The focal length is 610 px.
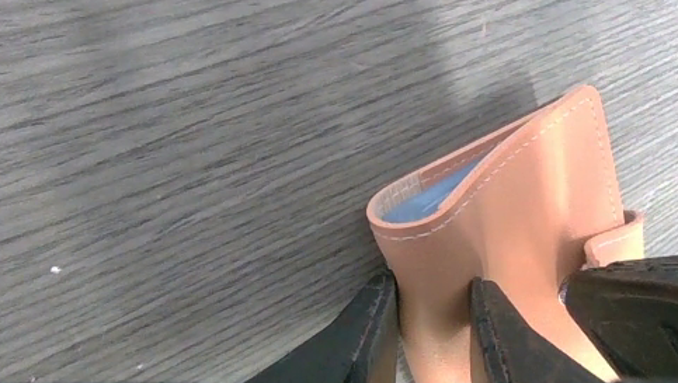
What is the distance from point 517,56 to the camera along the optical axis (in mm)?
157

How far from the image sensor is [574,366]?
0.085 m

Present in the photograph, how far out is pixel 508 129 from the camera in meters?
0.152

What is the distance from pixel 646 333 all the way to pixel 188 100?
0.106 metres

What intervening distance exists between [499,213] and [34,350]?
98 millimetres

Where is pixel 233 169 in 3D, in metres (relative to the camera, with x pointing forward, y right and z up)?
(0.129, -0.021, 0.004)

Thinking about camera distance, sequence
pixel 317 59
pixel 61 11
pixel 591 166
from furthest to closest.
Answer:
pixel 591 166 > pixel 317 59 > pixel 61 11

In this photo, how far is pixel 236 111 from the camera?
12.7 cm

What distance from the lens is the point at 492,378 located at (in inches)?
3.28

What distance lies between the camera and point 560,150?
0.146 meters

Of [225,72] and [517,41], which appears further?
[517,41]

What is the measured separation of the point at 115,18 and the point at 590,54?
4.88 inches

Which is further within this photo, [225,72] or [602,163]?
[602,163]

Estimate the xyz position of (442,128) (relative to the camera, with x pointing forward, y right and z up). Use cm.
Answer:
(15.0, 2.6, 1.6)

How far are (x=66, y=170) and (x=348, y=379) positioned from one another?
65mm

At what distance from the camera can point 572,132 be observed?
14.7cm

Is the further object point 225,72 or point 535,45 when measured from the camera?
point 535,45

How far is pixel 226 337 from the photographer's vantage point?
0.445ft

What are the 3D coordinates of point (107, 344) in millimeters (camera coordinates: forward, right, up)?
(125, -44, -30)

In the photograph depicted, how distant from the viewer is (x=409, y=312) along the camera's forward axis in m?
0.145

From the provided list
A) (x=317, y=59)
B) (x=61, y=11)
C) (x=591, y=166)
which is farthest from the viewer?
(x=591, y=166)

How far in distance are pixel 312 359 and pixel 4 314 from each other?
5.9 cm

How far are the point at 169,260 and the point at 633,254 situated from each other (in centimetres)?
12.5
